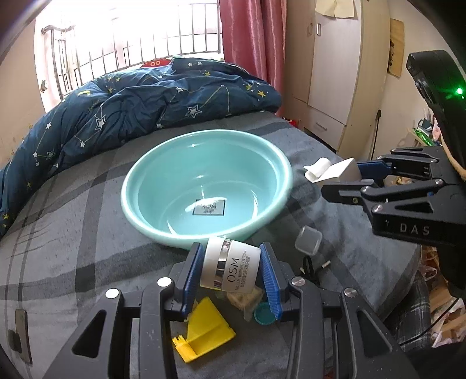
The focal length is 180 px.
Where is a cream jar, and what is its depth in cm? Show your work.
Position in the image: (229, 268)
Edges: (203, 260), (257, 271)
Size in pixels = sqrt((257 - 203)^2 + (271 - 260)^2) = 55 px
Actual size: about 3.4 cm
Depth = focal length * actual size / size in pixels = 180 * 3.4 / 55 = 11.1 cm
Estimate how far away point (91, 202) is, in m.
0.355
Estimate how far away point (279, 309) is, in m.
0.067
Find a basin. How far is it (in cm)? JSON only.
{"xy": [203, 186], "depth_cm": 37.6}
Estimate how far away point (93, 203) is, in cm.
35.4
